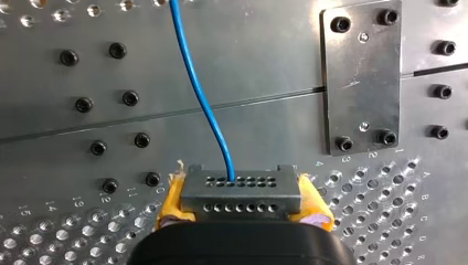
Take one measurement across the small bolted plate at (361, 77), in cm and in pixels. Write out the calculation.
Real size ≈ 5.0 cm
Edge pixels: (323, 77), (399, 77)
Size in pixels = 399 − 323 = 76 px
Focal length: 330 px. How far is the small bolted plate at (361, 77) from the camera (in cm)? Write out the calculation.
Depth = focal length × real size / size in pixels = 330 × 5.0 / 76 = 21.7 cm
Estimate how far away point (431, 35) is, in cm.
21.9
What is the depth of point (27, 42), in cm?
20.3
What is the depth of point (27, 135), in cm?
22.4
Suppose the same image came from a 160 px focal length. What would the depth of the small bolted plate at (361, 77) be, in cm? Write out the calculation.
Depth = focal length × real size / size in pixels = 160 × 5.0 / 76 = 10.5 cm
